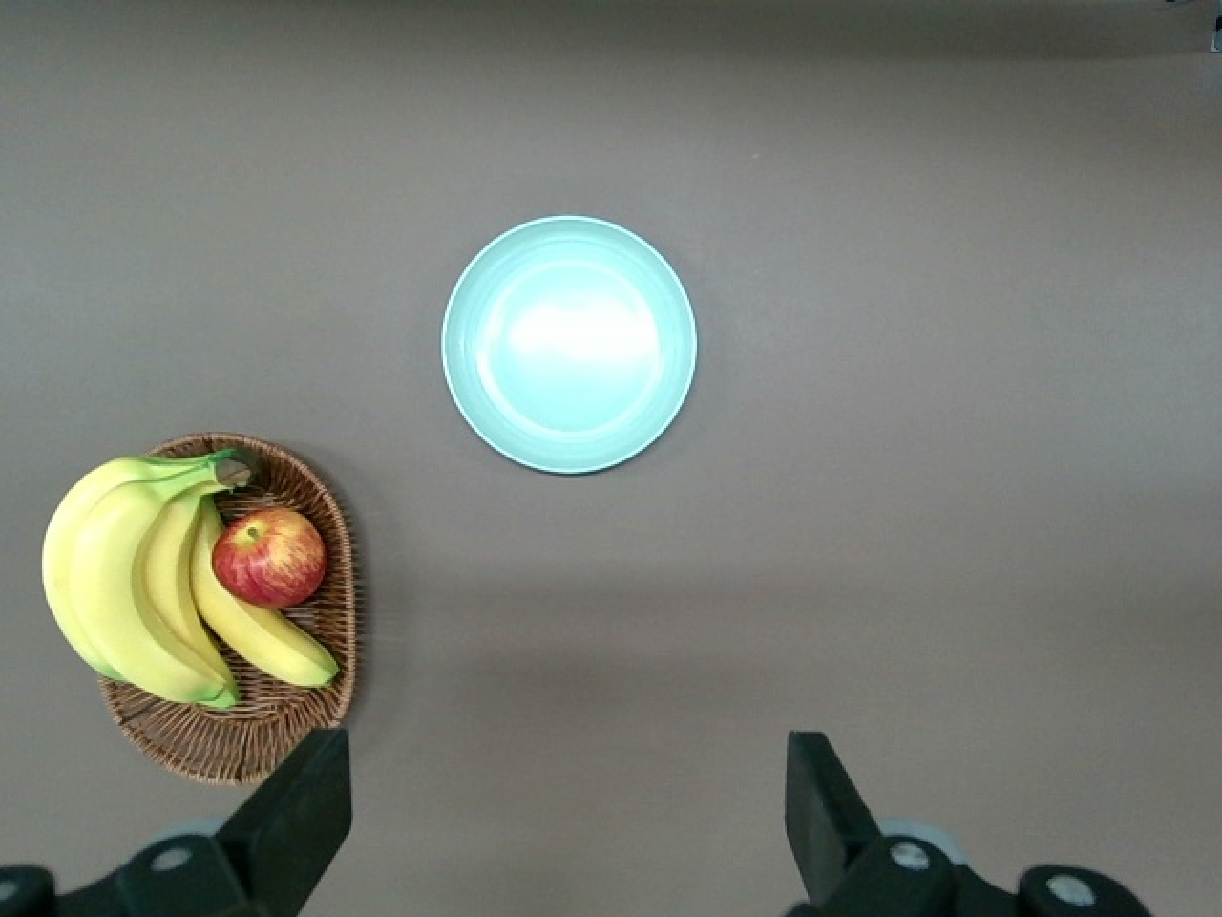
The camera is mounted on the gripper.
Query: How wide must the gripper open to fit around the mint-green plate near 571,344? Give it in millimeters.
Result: The mint-green plate near 571,344: about 199 millimeters.
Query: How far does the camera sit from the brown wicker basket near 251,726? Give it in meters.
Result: 0.603 meters, roughly.
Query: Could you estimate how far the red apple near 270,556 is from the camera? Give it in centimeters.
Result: It's 53.2 centimeters away.
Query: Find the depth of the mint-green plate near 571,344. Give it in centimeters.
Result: Estimated at 58.7 centimeters.
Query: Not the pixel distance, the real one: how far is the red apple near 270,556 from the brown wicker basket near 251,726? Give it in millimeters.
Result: It's about 172 millimeters.
